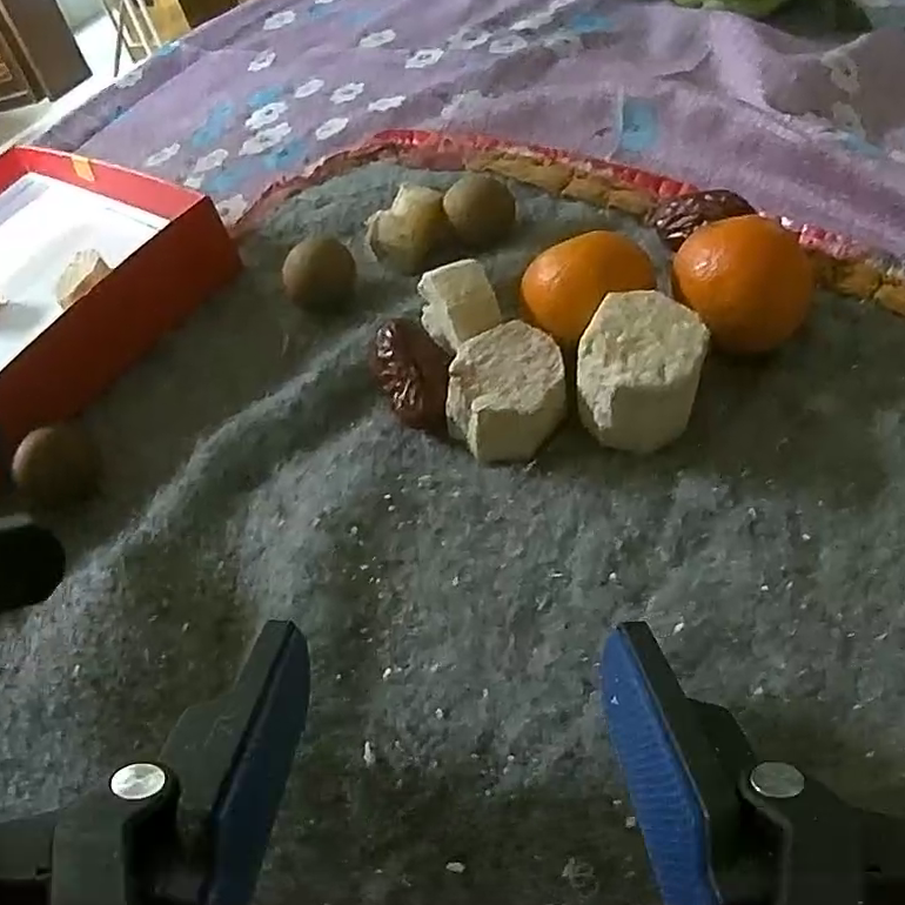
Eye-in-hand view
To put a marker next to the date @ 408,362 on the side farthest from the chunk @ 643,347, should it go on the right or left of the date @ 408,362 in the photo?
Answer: left
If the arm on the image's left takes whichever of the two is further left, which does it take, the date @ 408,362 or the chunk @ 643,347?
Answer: the date
